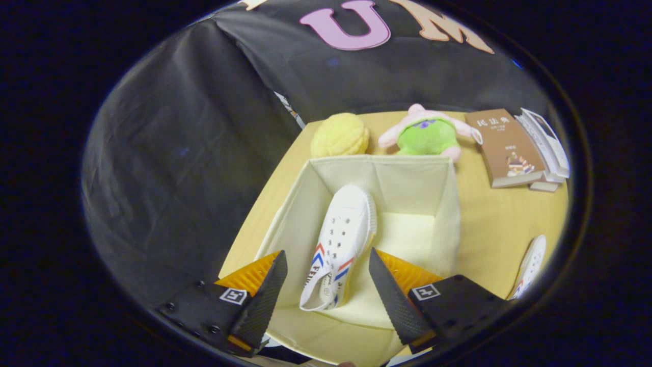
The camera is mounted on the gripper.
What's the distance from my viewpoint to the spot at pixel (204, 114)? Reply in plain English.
From where the picture was taken, the spot at pixel (204, 114) is about 16.5 inches away.
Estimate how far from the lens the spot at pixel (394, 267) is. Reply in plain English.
The spot at pixel (394, 267) lies at roughly 4.1 inches from the camera.
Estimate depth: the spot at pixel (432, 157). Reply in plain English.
The distance between the lens and the spot at pixel (432, 157) is 6.2 inches.
